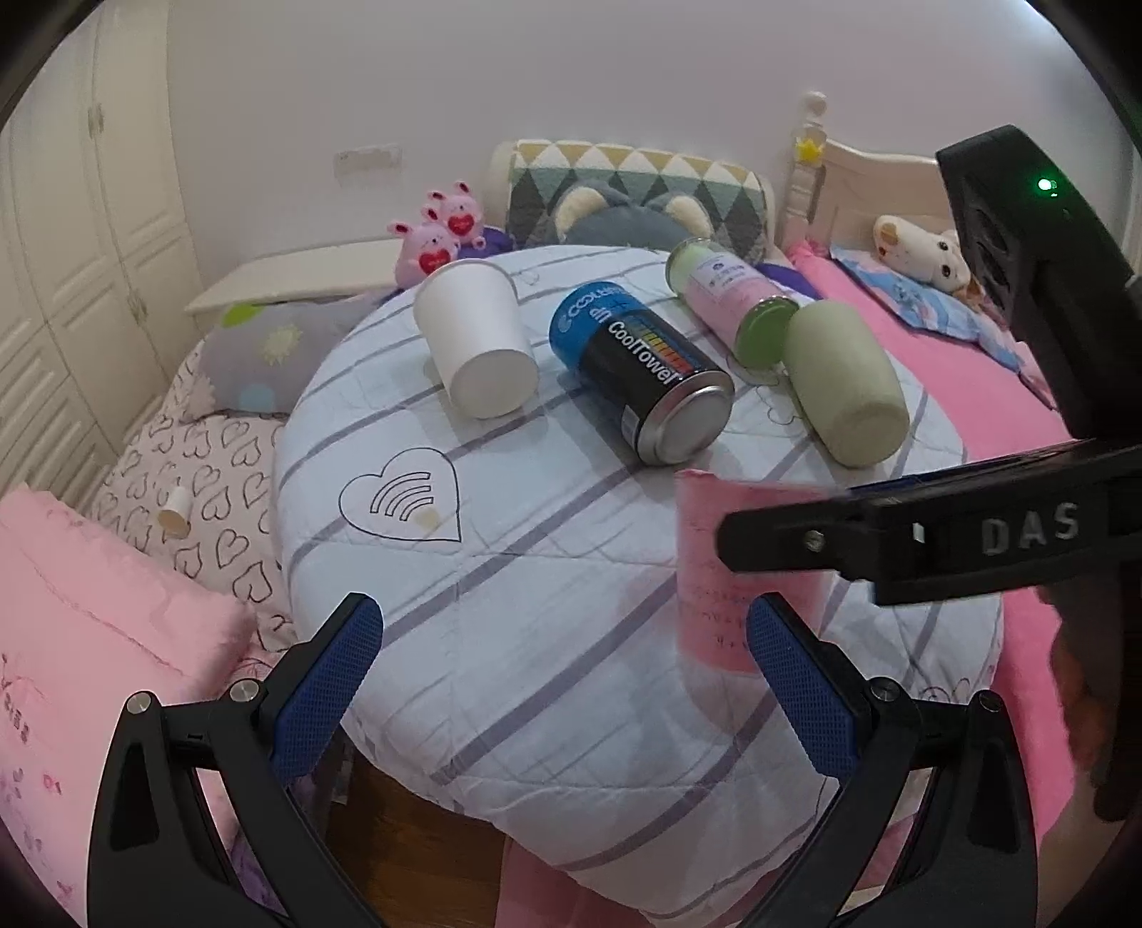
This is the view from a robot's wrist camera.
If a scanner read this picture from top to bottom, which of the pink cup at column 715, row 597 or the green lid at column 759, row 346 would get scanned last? the pink cup
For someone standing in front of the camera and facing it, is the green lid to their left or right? left
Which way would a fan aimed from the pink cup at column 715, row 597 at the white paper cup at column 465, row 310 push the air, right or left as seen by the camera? left
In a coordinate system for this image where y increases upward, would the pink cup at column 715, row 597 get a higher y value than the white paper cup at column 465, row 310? no
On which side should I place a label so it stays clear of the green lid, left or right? left
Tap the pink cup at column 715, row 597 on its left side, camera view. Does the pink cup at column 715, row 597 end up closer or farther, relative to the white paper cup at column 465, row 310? farther
